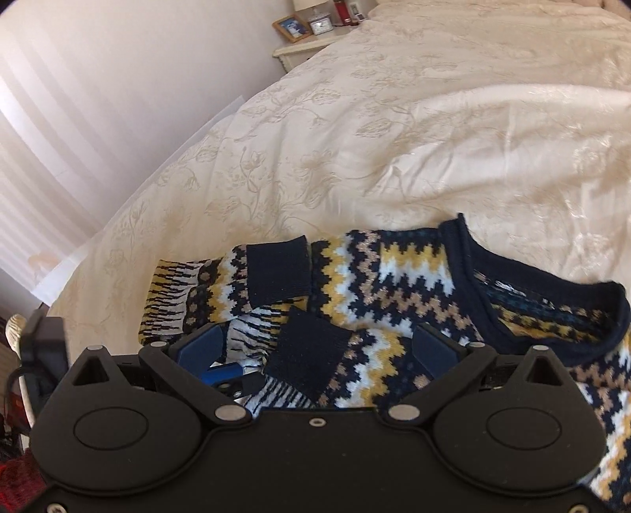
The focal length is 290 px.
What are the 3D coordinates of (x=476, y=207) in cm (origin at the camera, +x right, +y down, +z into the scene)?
(15.9, -5.3, 26.3)

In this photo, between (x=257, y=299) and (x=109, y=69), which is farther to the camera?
(x=109, y=69)

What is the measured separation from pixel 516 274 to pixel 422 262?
0.088 meters

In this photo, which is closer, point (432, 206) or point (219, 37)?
point (432, 206)

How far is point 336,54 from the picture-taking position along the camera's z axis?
0.687m

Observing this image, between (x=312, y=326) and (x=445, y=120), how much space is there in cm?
34.9

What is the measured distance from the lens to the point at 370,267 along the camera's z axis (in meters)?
0.262

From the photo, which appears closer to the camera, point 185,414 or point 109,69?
point 185,414

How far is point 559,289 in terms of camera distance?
19.0 cm

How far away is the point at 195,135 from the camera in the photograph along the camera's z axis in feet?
4.089

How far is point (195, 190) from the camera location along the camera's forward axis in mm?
471

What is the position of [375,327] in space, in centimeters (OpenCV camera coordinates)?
(4.8, 5.8, 24.5)

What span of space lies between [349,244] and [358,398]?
14.0 centimetres

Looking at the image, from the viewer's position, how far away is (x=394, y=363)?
0.218 m

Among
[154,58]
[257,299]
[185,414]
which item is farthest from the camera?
[154,58]

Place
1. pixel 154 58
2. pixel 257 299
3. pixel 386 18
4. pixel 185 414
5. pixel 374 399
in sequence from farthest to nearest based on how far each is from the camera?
pixel 154 58 > pixel 386 18 > pixel 257 299 > pixel 374 399 > pixel 185 414

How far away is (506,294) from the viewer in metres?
0.214

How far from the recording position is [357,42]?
2.291ft

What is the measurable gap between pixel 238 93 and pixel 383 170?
1.358m

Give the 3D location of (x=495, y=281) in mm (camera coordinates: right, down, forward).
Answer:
(153, 19, 220)

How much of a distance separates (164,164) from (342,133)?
1.080m

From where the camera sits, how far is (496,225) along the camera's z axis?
0.244 metres

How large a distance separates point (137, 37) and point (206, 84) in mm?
445
